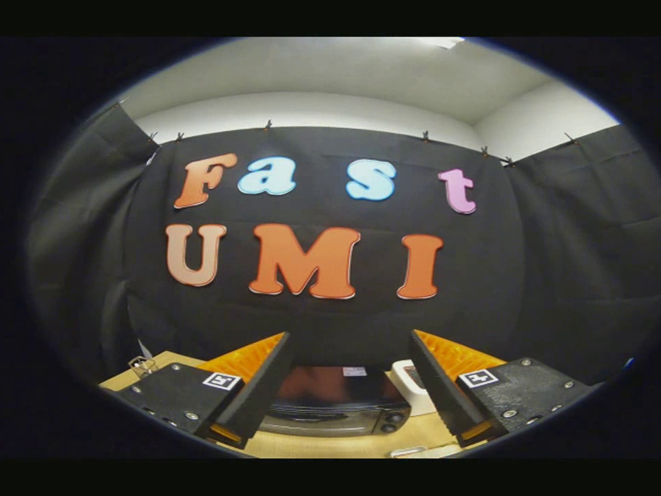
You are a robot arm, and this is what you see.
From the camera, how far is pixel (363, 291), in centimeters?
The depth of pixel (363, 291) is 71.0 cm.
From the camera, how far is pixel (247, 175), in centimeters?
The depth of pixel (247, 175) is 76.3 cm.
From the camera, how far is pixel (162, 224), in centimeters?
The depth of pixel (162, 224) is 74.6 cm.
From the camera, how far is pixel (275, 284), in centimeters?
The depth of pixel (275, 284) is 71.0 cm.
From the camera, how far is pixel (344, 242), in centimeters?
The depth of pixel (344, 242) is 73.2 cm.
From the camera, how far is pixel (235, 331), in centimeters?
The depth of pixel (235, 331) is 68.9 cm.
